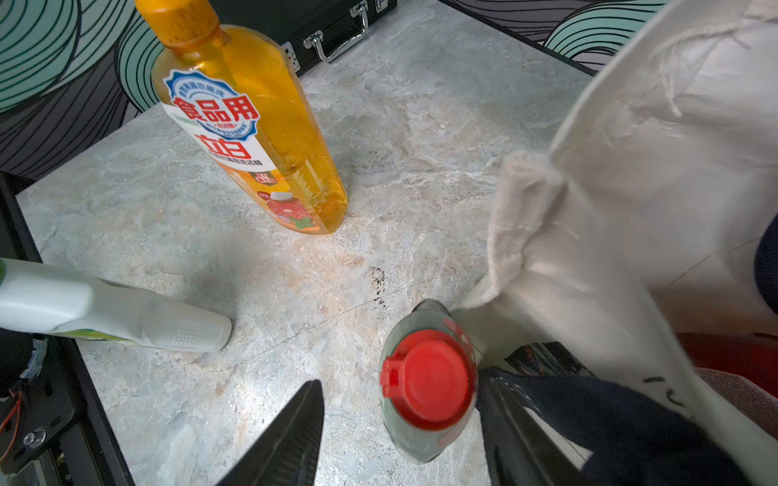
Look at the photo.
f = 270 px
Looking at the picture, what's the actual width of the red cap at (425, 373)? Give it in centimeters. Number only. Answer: 2.7
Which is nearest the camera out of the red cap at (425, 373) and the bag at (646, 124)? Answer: red cap
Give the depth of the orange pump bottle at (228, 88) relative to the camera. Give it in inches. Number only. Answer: 6.4
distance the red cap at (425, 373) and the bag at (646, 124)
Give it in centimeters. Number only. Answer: 15.9
